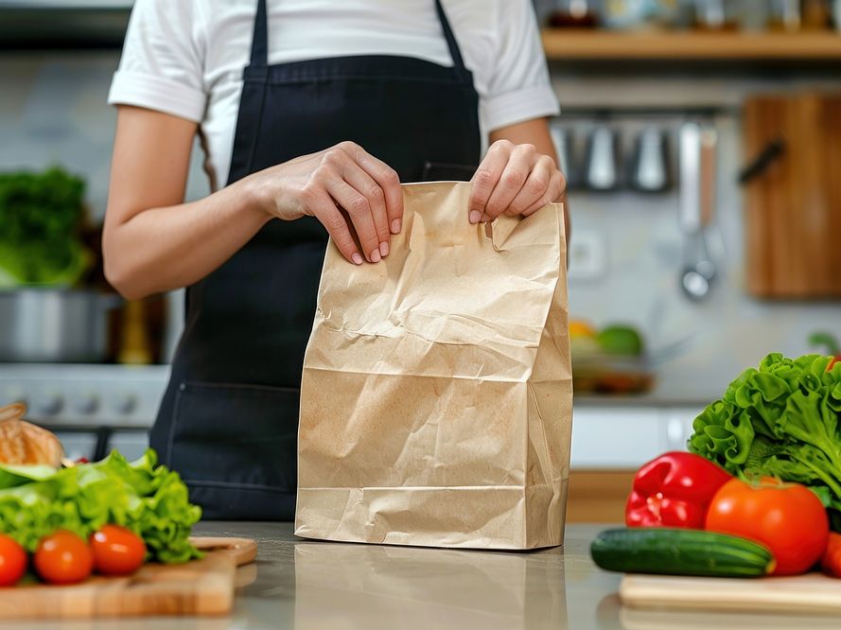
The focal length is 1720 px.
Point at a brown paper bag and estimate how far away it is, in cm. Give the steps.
Location: (441, 384)
Edges: (404, 543), (466, 183)
Apparent size = √((466 - 404)² + (543 - 183)²) = 365 px
Actual size ≈ 30.9 cm
Depth = focal length · actual size / apparent size = 1720 · 30.9 / 365 = 145.6 cm
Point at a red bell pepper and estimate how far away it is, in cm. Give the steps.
Location: (674, 491)
Edges: (625, 513), (724, 470)
Apparent size = √((724 - 625)² + (513 - 470)²) = 108 px
Actual size ≈ 8.5 cm
Depth = focal length · actual size / apparent size = 1720 · 8.5 / 108 = 135.4 cm
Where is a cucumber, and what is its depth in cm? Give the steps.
Location: (680, 552)
Edges: (591, 547), (773, 560)
Apparent size = √((773 - 591)² + (560 - 547)²) = 182 px
Actual size ≈ 13.1 cm
Depth = focal length · actual size / apparent size = 1720 · 13.1 / 182 = 123.8 cm
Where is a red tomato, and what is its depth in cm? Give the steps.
Location: (773, 520)
Edges: (715, 496), (827, 545)
Apparent size = √((827 - 715)² + (545 - 496)²) = 122 px
Actual size ≈ 9.0 cm
Depth = focal length · actual size / apparent size = 1720 · 9.0 / 122 = 126.9 cm
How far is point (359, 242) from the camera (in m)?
1.498
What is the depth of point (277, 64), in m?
1.834
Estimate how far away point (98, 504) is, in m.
1.222
